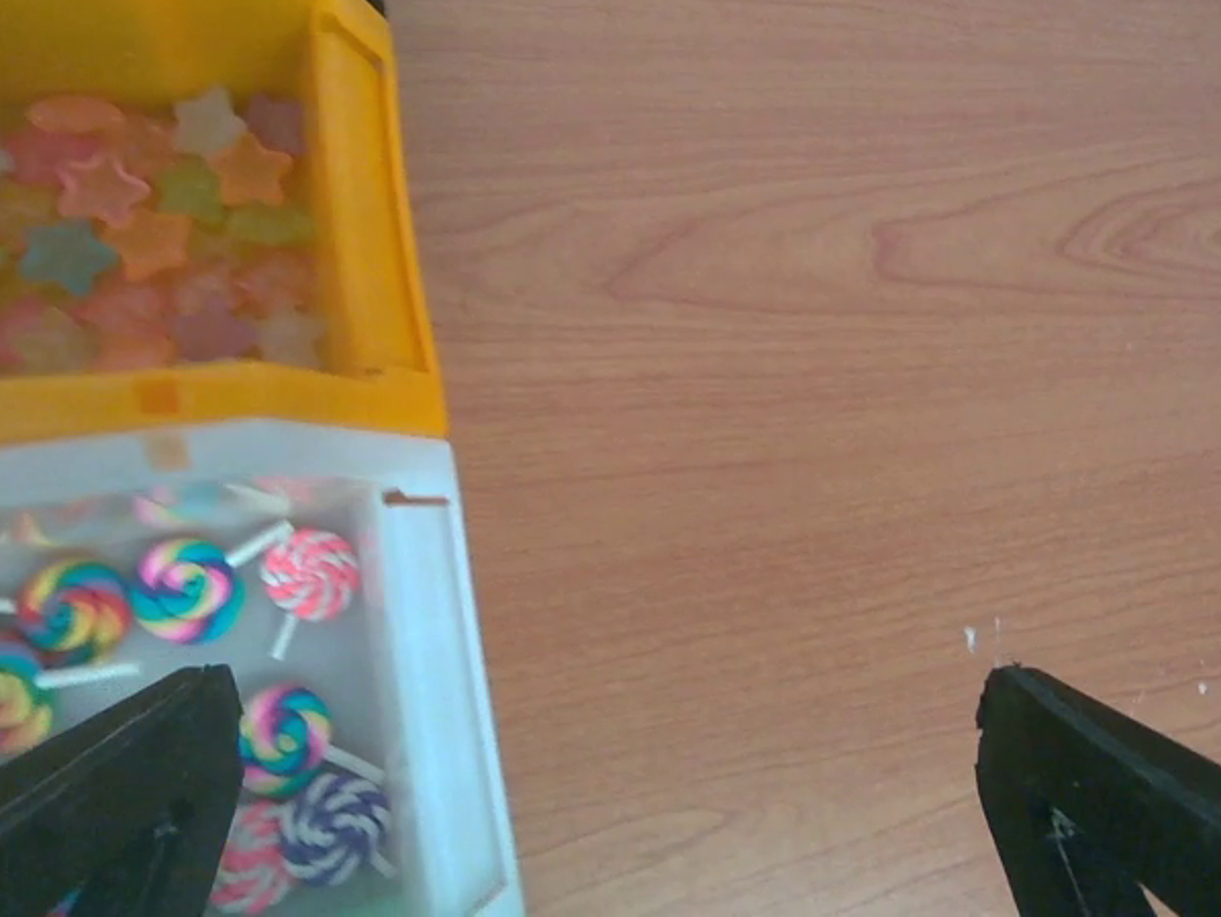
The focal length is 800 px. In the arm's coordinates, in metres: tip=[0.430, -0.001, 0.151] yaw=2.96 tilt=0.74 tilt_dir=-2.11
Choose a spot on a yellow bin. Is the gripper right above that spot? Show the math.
Yellow bin: at (148, 23)
Going straight down, the gripper lands at: (483, 676)
Offset right in the picture ~ -0.091 m
Offset up in the picture ~ 0.157 m
Picture right, in the arm's axes = (cos(yaw), sin(yaw)) = (cos(2.96), sin(2.96)) = (-0.984, 0.181)
Picture up, in the arm's axes = (-sin(yaw), cos(yaw)) = (-0.181, -0.984)
Move = offset right * picture right + offset up * picture up = -0.091 * (-0.984, 0.181) + 0.157 * (-0.181, -0.984) = (0.061, -0.171) m
Goal = tip + move = (0.430, -0.001) + (0.061, -0.171) = (0.491, -0.172) m
Distance to move = sqrt(0.061**2 + (-0.171)**2) = 0.182 m
Lined up (within 0.02 m)? 0.182 >= 0.02, so no
